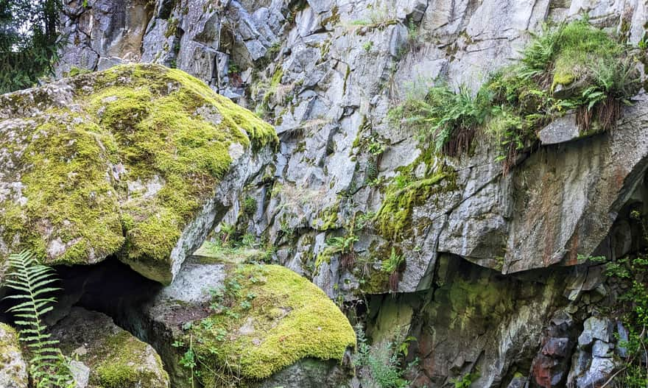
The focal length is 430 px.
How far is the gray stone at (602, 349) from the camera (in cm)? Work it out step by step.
Edge pixels: (591, 347), (613, 347)
Actual size ≈ 32.0 cm
Size in pixels = 613 - 591 = 22 px
Depth = focal length * actual size / size in pixels = 430 * 32.0 / 22 = 625.5 cm
